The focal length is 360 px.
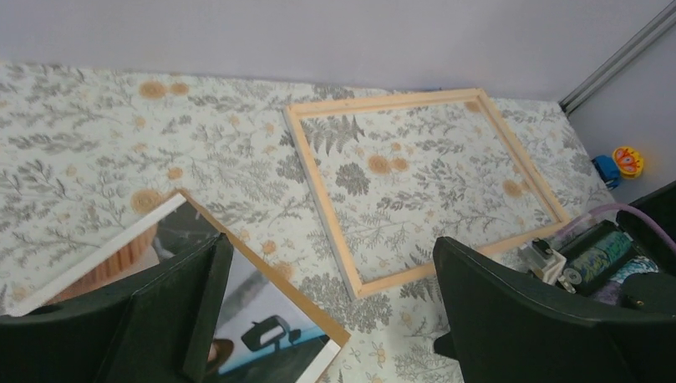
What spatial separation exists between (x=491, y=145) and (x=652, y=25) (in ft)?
1.250

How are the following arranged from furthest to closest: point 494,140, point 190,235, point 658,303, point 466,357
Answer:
point 494,140
point 190,235
point 658,303
point 466,357

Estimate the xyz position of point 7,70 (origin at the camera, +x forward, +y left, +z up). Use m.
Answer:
(0.523, 0.485, 0.177)

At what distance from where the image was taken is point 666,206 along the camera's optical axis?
566 mm

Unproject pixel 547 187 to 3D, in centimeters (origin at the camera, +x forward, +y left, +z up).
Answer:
(67.4, -39.5, 0.7)

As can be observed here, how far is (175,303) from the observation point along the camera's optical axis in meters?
0.098

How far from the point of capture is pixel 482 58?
697 millimetres

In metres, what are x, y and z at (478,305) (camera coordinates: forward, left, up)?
(0.103, -0.041, -0.033)

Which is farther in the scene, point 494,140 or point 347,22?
point 494,140

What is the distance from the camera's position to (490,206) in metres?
0.631

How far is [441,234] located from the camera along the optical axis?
575 mm

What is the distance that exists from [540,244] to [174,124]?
20.93 inches

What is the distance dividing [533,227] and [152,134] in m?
0.647

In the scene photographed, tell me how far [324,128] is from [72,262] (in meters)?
0.405

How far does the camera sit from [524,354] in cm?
7.8

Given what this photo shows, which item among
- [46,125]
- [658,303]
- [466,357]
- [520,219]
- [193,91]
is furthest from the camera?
[520,219]

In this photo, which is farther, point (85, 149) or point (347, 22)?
point (347, 22)

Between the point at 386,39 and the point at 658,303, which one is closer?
the point at 658,303

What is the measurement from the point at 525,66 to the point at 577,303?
794mm

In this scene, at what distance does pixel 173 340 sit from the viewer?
9.7cm

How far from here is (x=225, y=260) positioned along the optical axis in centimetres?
14.2

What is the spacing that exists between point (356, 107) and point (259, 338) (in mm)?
427

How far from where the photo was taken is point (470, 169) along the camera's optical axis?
26.12 inches
